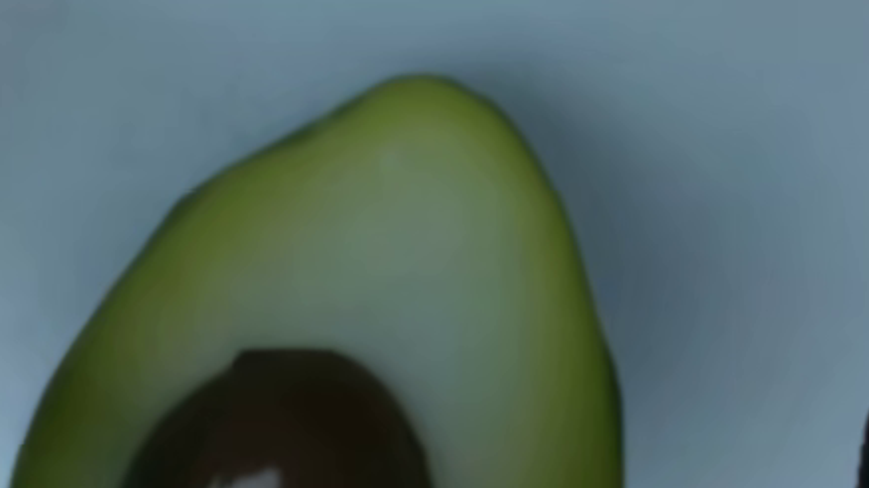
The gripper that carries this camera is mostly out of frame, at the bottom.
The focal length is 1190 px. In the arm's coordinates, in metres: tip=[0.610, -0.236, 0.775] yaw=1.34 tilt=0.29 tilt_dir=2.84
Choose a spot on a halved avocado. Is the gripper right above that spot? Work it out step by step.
Halved avocado: pixel (336, 377)
Going straight down, the gripper lands at: (399, 462)
Error right in the picture ≈ -0.006 m
Error up in the picture ≈ 0.008 m
Picture right, in the arm's axes = (cos(yaw), sin(yaw)) = (cos(1.34), sin(1.34)) = (0.229, 0.973)
Picture up, in the arm's axes = (-sin(yaw), cos(yaw)) = (-0.973, 0.229)
Move = error right * picture right + error up * picture up = -0.006 * (0.229, 0.973) + 0.008 * (-0.973, 0.229) = (-0.009, -0.004) m
New position = tip + move = (0.610, -0.236) + (-0.009, -0.004) = (0.601, -0.240) m
Length of the move = sqrt((-0.009)^2 + (-0.004)^2) = 0.010 m
Lined up (within 0.02 m)? 0.010 < 0.02, so yes
